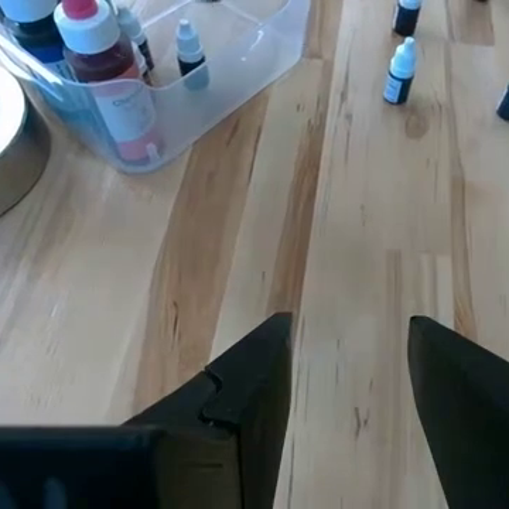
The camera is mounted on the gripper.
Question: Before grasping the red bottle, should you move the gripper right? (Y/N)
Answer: N

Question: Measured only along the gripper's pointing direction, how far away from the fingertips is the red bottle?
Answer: Still 15.2 centimetres.

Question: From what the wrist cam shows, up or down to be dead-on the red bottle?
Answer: Up, toward the red bottle.

